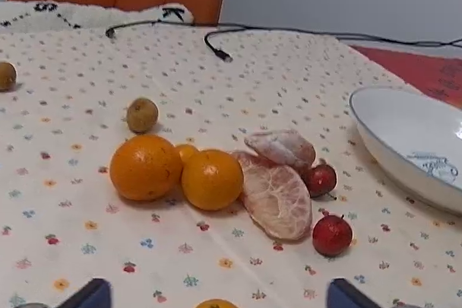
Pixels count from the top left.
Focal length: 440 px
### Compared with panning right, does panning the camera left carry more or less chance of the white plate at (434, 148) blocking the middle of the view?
less

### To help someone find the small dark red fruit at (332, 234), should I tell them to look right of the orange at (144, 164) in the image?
yes

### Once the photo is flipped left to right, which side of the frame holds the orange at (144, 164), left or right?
right

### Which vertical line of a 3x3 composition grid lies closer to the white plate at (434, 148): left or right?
right

